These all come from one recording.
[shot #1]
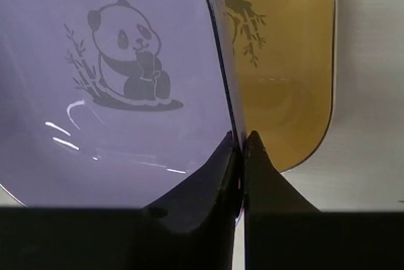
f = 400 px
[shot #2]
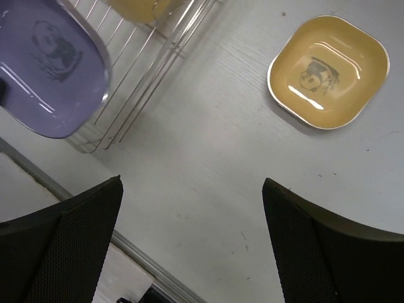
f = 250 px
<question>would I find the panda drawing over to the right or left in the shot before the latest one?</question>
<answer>left</answer>
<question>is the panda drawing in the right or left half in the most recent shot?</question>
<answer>right</answer>
